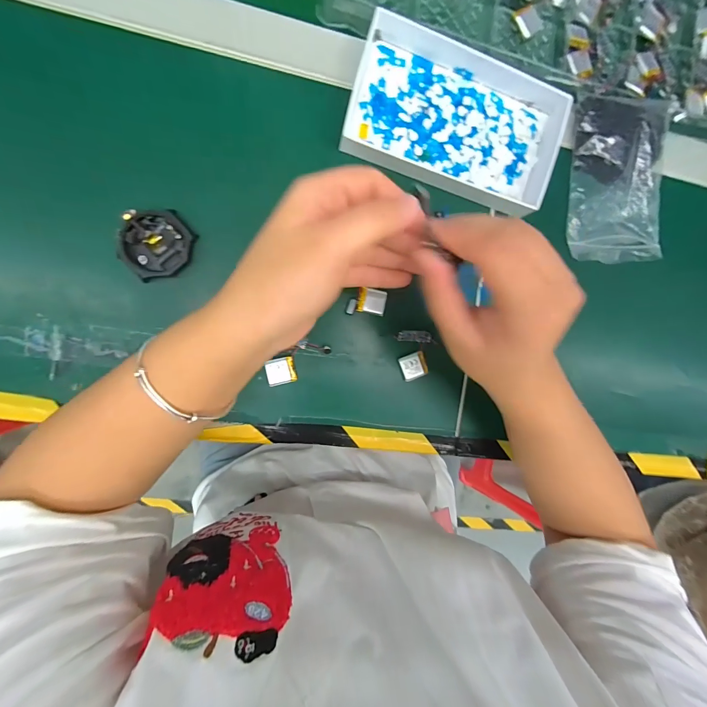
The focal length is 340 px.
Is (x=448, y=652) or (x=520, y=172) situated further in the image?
(x=520, y=172)

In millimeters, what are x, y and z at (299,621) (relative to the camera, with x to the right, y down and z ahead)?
(-31, 155, 199)

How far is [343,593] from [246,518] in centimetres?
9.0

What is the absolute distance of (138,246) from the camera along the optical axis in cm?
26.5

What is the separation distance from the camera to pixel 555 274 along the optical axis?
0.557 feet

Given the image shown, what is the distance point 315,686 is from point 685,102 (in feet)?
1.820

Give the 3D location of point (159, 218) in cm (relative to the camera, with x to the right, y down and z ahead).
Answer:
(-15.1, -10.5, 26.6)

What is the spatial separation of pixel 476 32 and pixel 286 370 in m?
0.339

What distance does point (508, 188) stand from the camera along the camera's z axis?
311 millimetres

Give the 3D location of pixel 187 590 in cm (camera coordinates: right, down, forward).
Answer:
(-8.7, 12.4, 18.0)

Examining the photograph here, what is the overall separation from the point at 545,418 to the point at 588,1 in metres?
0.372

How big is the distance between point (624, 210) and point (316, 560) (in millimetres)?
409

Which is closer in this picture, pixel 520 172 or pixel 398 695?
pixel 398 695

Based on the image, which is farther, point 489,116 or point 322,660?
point 489,116

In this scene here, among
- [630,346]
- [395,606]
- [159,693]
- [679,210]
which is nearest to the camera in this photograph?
[159,693]

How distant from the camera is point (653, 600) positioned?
0.762 ft

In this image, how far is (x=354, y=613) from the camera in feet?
0.712

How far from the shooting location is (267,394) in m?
0.299

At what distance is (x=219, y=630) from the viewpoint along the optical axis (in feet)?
0.554

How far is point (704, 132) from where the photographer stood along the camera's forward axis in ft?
1.148

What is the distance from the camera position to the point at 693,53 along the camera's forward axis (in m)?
0.330

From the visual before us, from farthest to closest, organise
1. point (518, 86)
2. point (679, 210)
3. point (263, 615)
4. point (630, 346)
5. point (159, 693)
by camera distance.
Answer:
point (630, 346) > point (679, 210) > point (518, 86) > point (263, 615) > point (159, 693)

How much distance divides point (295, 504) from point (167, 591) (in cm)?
15.3
